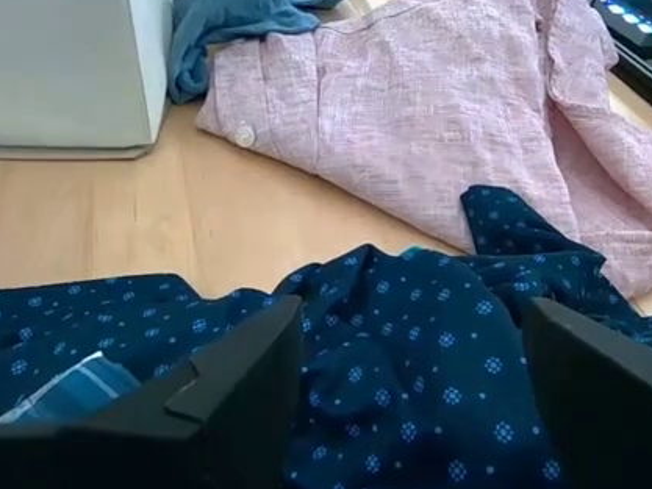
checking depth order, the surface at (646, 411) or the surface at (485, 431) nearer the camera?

surface at (646, 411)

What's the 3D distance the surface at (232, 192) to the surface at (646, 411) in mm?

262

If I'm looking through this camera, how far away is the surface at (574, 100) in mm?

332

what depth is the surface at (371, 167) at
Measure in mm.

301

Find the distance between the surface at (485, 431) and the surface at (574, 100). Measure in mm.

276

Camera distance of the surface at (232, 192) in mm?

303

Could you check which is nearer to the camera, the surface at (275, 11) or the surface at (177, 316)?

surface at (177, 316)

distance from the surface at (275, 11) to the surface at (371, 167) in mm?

167

